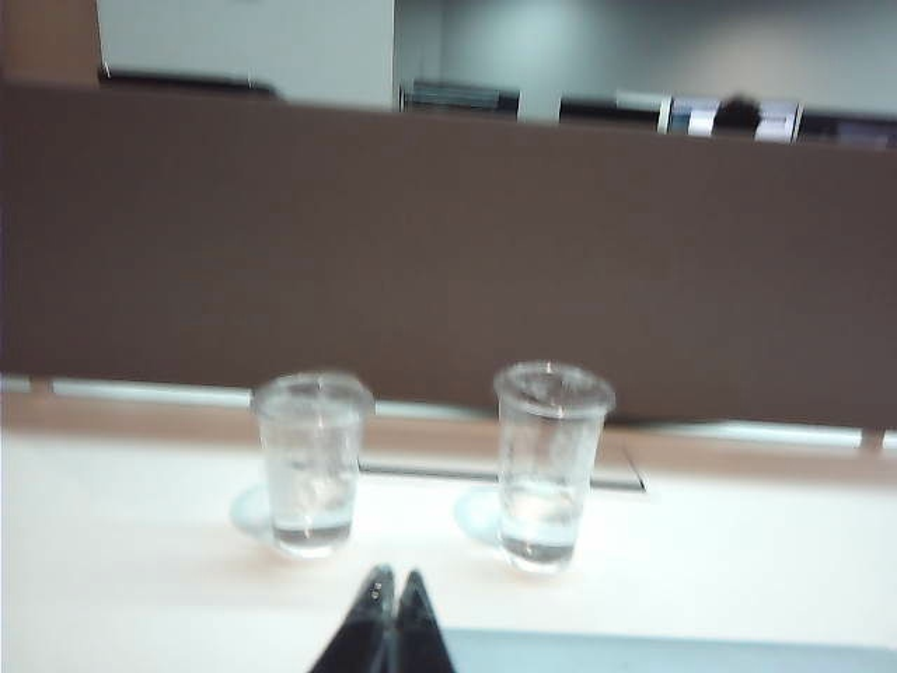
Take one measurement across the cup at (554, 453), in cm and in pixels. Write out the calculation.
Physical span ≈ 17.1 cm
Edges: (554, 362), (554, 572)
Apparent span = 572 - 362 = 210 px
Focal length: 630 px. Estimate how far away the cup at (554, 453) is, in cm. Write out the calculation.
Depth = focal length × physical span / apparent span = 630 × 17.1 / 210 = 51.3 cm
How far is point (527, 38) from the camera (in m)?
4.25
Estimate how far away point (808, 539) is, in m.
0.58
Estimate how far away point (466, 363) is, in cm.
75.0
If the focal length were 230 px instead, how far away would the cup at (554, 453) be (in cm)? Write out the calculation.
Depth = focal length × physical span / apparent span = 230 × 17.1 / 210 = 18.7 cm
